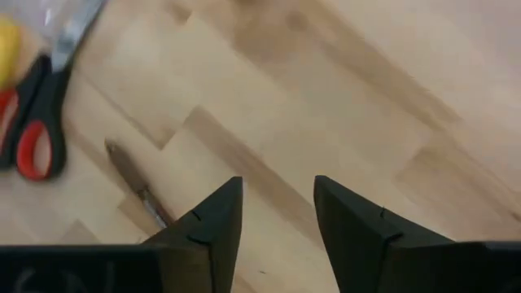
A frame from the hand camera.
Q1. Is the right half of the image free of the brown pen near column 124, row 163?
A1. yes

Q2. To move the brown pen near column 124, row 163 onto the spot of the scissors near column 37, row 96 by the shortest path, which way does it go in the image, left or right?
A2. left

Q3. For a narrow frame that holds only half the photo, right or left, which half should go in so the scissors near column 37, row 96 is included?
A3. left

